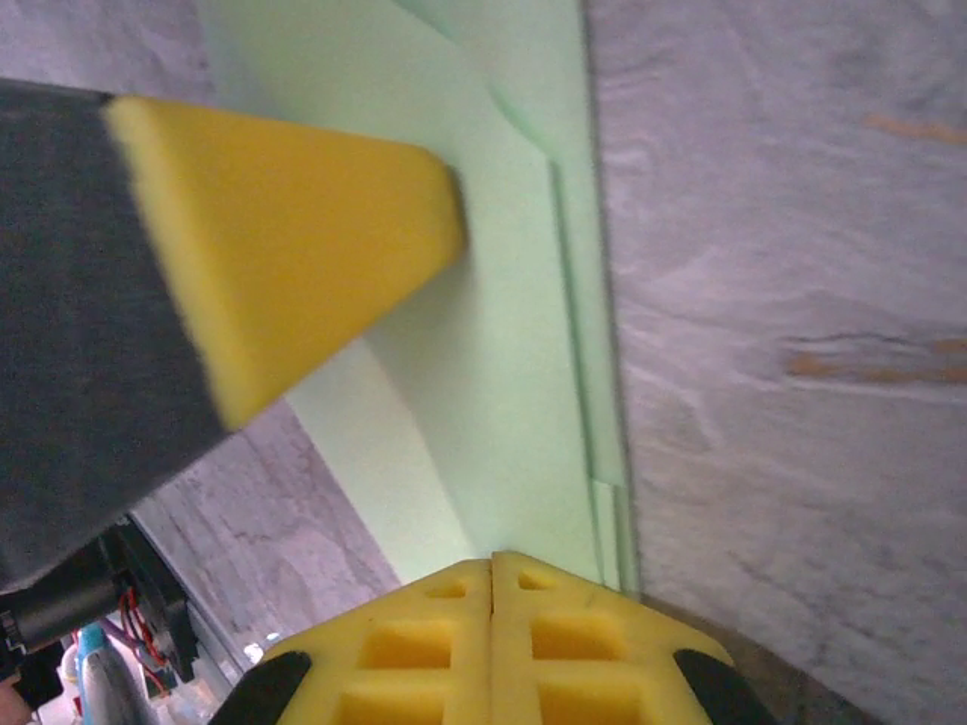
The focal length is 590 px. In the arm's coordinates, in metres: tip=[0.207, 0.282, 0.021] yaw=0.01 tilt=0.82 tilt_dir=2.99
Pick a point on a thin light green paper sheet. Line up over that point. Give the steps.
Thin light green paper sheet: pixel (447, 419)
Going straight down, the gripper lands at: (520, 567)
Gap right in the picture ≈ -0.014 m
Gap up in the picture ≈ 0.023 m
Picture right, in the arm's axes = (cos(yaw), sin(yaw)) = (cos(0.01), sin(0.01)) = (1.000, 0.010)
Picture up, in the arm's axes = (-sin(yaw), cos(yaw)) = (-0.010, 1.000)
Move = gap right * picture right + gap up * picture up = -0.014 * (1.000, 0.010) + 0.023 * (-0.010, 1.000) = (-0.014, 0.023) m
New position = tip + move = (0.207, 0.282) + (-0.014, 0.023) = (0.193, 0.305) m
Distance to move = sqrt((-0.014)^2 + 0.023^2) = 0.027 m
Already lined up (within 0.02 m)? 0.027 >= 0.02, so no
